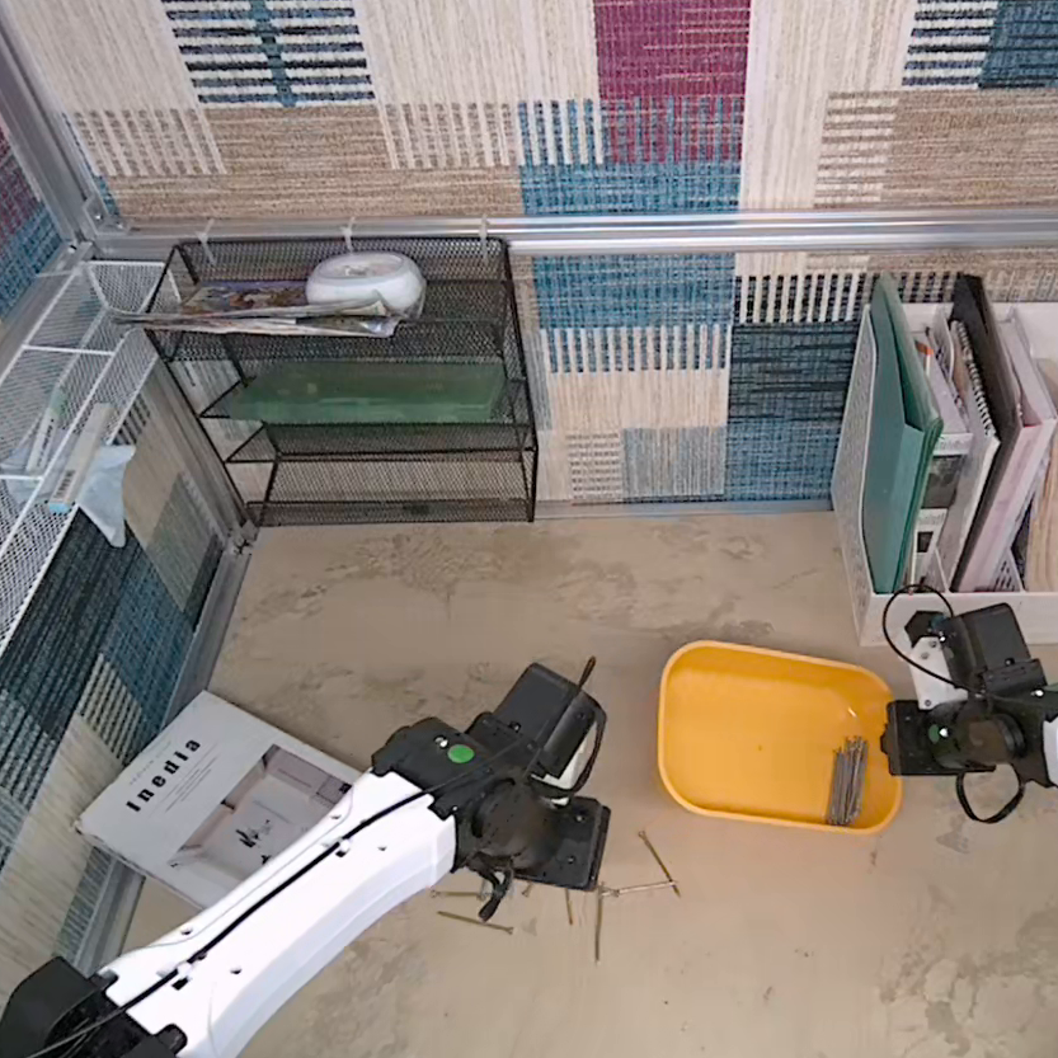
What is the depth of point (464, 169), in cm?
92.2
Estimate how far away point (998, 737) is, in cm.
69.9
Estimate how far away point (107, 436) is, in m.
0.822
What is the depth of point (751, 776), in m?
0.956
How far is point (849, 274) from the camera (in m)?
1.025
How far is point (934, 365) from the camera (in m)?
1.014
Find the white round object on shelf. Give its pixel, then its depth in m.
(394, 283), 0.897 m
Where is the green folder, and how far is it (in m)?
(904, 421), 0.868 m
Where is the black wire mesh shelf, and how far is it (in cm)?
(332, 380), 107.2 cm
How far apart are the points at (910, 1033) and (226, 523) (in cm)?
98.4
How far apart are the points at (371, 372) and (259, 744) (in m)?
0.429
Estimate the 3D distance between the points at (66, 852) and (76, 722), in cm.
12.3
